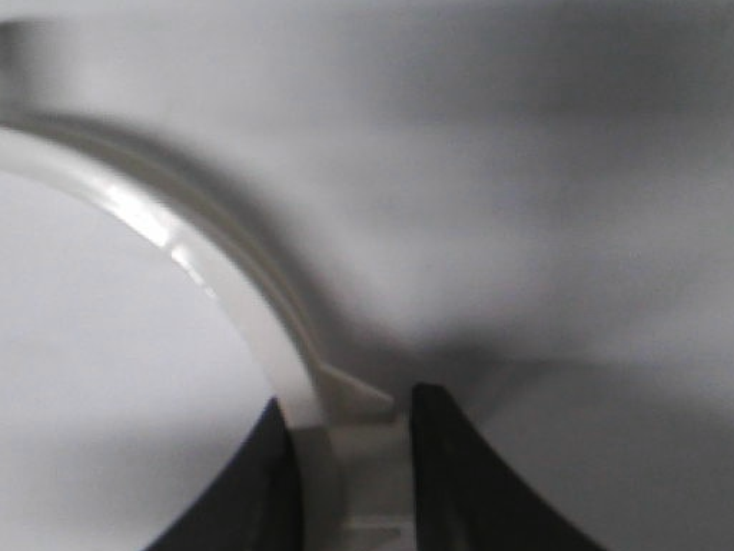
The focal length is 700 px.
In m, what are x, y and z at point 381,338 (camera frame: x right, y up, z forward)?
(0.003, -0.011, 0.128)

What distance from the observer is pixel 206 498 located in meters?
0.083

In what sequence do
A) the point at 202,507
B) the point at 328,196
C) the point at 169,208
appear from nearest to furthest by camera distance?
the point at 202,507 < the point at 169,208 < the point at 328,196

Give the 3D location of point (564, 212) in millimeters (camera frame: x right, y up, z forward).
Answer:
(34, 11, 122)

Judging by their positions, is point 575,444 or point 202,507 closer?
point 202,507

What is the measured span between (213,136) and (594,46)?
0.215 feet

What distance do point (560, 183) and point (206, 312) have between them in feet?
0.219

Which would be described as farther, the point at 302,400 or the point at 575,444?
the point at 575,444

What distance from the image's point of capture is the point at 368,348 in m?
0.129

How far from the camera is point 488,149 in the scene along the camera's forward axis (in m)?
0.120

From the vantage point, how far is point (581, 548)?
71mm

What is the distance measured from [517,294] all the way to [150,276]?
66mm

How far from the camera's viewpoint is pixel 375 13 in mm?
117

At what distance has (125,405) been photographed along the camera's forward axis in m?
0.134

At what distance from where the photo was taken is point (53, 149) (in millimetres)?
101

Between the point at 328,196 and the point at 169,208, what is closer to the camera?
the point at 169,208

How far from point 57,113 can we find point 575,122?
0.293ft

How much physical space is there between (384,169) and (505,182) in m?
0.021

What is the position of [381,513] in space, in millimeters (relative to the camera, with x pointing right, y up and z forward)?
(2, -36, 108)

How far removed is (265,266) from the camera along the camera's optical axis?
0.387 feet

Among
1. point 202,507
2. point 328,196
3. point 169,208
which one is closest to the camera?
point 202,507

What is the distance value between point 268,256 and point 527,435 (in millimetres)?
57

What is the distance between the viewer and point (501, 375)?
0.422 ft
